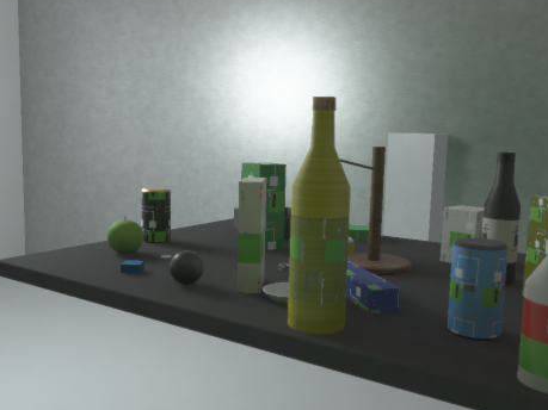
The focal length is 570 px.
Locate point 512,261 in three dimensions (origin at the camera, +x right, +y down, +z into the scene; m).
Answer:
(0.417, 0.099, 0.998)

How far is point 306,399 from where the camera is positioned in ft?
7.423

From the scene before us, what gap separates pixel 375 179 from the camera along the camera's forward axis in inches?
42.61

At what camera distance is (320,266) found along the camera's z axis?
0.716 m

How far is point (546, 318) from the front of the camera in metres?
0.570

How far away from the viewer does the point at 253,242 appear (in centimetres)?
89.2

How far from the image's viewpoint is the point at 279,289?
0.901 m

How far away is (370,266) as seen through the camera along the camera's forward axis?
105.4cm

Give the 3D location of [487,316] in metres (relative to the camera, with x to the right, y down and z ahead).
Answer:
(0.266, 0.139, 0.711)

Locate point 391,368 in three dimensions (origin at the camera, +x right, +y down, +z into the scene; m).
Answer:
(0.133, 0.186, 0.645)

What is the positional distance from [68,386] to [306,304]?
191.9 centimetres

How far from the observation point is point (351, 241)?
47.22 inches

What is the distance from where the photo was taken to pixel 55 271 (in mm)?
1011
